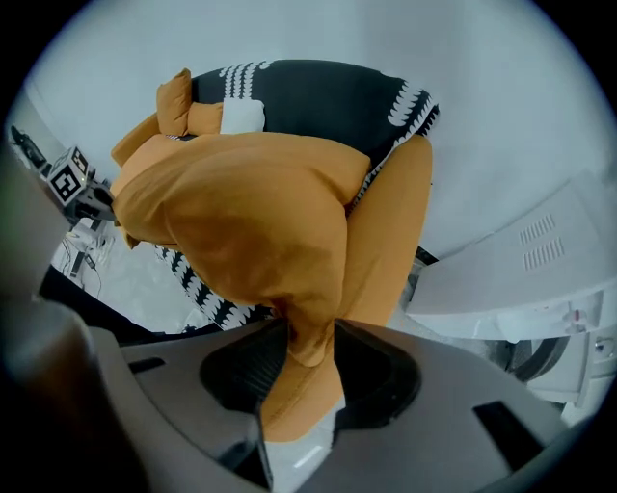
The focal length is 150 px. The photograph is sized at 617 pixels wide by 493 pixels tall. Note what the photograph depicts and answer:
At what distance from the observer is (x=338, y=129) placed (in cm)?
34.0

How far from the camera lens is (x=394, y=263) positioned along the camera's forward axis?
14.6 centimetres

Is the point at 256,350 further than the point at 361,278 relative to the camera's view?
No

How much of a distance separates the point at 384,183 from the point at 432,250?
647mm

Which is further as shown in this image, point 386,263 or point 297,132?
point 297,132

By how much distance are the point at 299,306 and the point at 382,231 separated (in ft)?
0.403

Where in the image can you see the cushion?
[240, 212]

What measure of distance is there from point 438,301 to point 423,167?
0.525 m

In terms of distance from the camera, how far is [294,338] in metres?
0.113

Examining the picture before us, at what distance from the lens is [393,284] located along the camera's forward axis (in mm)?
139

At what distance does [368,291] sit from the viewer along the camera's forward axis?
0.413 ft

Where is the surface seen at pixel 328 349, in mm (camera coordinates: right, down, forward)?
(15, 84, 105)

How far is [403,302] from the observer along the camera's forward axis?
635 mm

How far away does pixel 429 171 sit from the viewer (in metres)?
0.234

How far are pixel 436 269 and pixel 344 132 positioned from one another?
0.698 metres

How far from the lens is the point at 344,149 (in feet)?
0.732

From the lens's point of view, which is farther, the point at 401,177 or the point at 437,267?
the point at 437,267

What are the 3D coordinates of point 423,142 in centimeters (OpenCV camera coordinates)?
(28.6, -26.2, 26.3)
